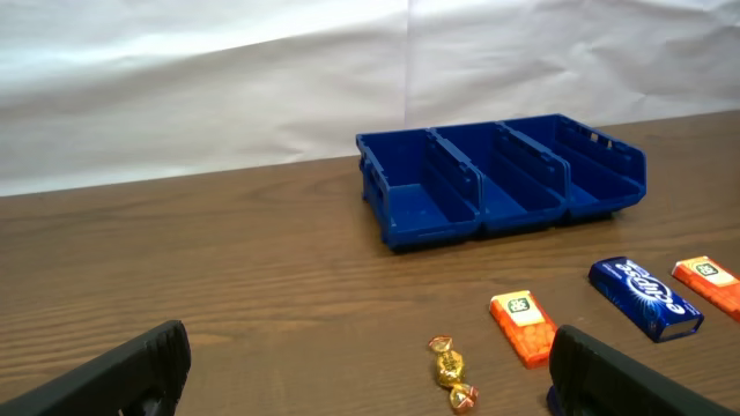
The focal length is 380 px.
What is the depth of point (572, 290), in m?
0.346
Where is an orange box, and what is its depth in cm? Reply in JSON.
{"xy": [525, 322], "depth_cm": 29.8}
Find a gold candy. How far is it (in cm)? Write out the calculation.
Location: (451, 364)
Opposite edges: (438, 380), (464, 367)
Apparent span = √((464 − 438)² + (380 − 367)²) = 29 px
Actual span ≈ 2.1 cm
Depth = focal length × actual span ÷ apparent span = 380 × 2.1 ÷ 29 = 27.5 cm
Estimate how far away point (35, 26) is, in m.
0.463
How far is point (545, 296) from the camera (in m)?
0.342
